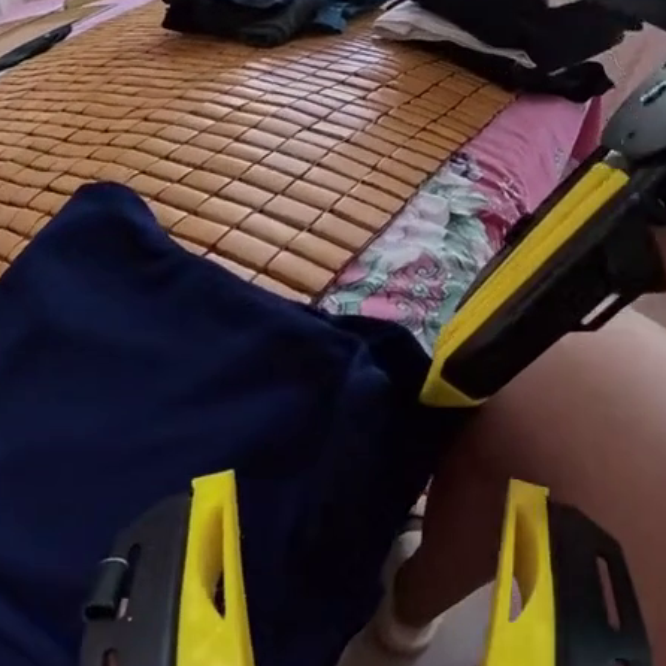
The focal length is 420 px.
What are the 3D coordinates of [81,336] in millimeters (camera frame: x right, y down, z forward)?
(-161, -7, 249)

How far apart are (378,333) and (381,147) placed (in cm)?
26.6

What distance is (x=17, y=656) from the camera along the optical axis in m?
0.143

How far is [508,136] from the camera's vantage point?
19.30 inches

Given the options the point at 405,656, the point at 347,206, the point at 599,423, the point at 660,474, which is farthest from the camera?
the point at 405,656

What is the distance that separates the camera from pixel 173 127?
0.450 m

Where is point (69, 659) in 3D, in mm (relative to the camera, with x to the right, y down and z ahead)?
(-145, 153, 148)

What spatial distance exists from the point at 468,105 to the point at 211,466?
546 millimetres

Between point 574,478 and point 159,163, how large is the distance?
458 millimetres

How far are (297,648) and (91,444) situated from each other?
16.3 cm

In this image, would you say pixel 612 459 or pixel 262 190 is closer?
pixel 612 459

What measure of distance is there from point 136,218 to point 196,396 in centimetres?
15.2

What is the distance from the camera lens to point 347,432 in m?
0.225

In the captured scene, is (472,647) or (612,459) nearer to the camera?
(612,459)

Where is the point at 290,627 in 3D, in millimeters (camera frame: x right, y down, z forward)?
(-26, 150, 180)

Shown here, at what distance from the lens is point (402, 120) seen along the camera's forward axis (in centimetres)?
47.6

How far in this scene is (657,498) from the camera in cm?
18.4

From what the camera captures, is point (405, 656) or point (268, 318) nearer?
point (268, 318)

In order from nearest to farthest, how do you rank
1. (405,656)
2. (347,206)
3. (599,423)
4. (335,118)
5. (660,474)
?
(660,474), (599,423), (347,206), (335,118), (405,656)

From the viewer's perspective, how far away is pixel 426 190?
0.397 metres

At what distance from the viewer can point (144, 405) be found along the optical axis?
0.226 meters

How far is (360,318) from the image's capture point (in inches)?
10.31

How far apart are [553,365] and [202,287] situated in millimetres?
243
